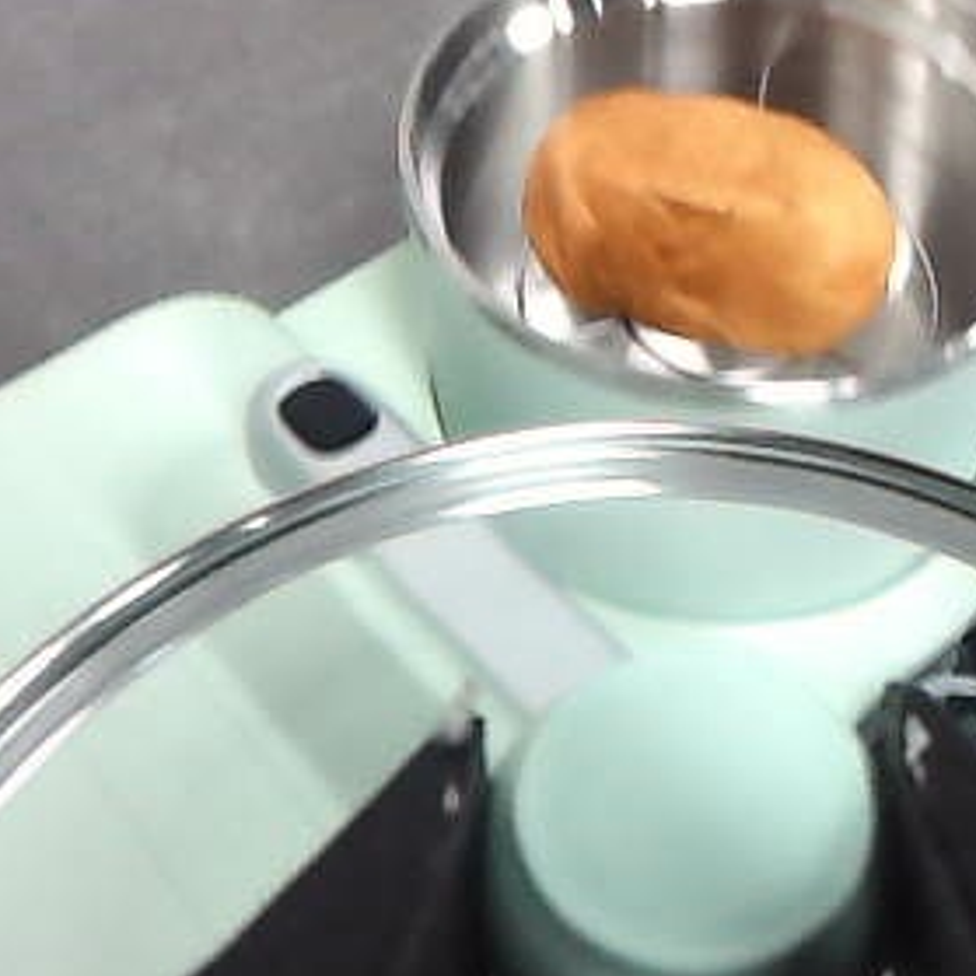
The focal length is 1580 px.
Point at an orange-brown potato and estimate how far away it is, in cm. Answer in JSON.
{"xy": [711, 225], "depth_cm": 36.2}
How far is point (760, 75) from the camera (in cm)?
41.9
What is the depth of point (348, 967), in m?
0.085
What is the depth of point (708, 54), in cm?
41.6
